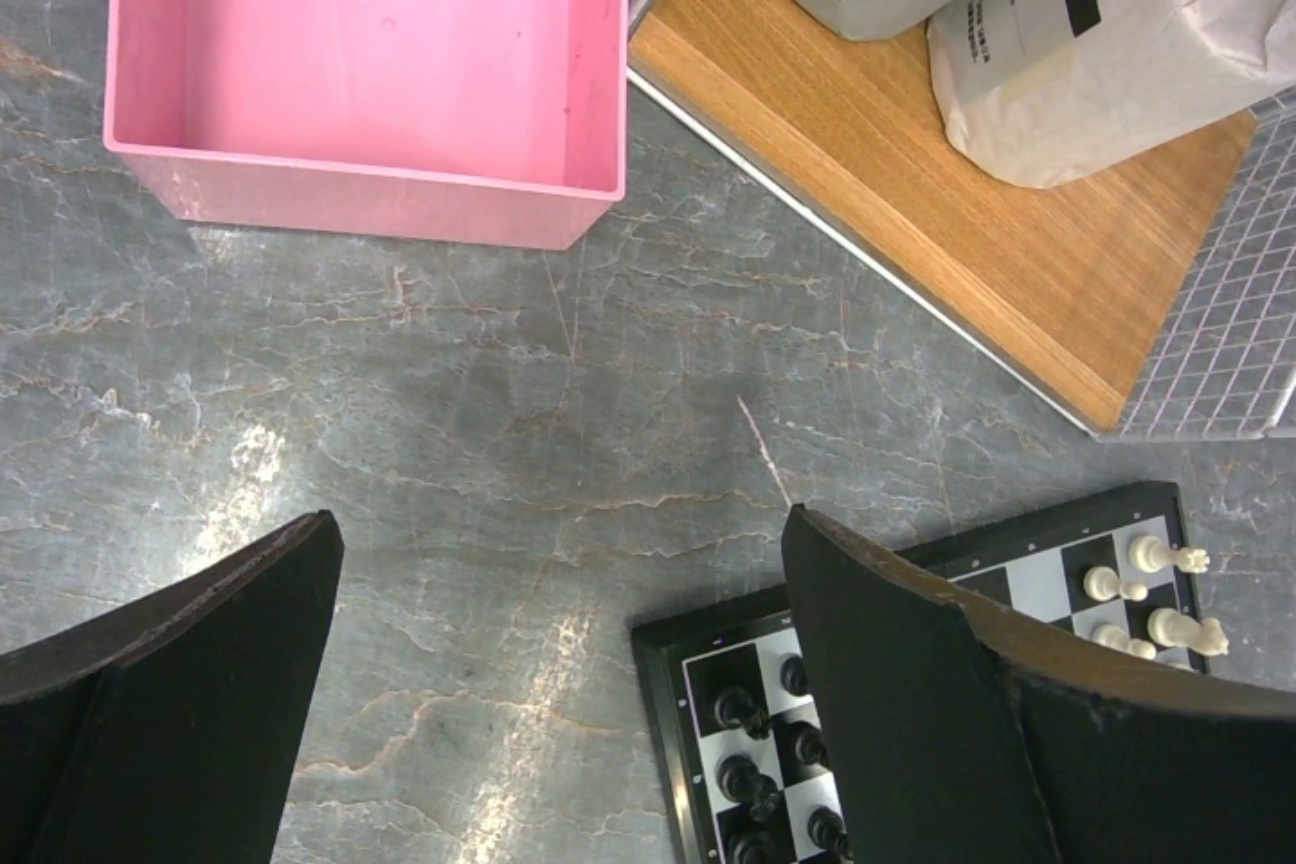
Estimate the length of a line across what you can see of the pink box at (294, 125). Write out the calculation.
Real size ≈ 15.1 cm
Edges: (105, 125), (623, 125)
Apparent size = 623 − 105 = 518 px
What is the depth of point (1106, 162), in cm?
32.2
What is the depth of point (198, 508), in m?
0.282
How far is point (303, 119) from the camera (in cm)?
29.1
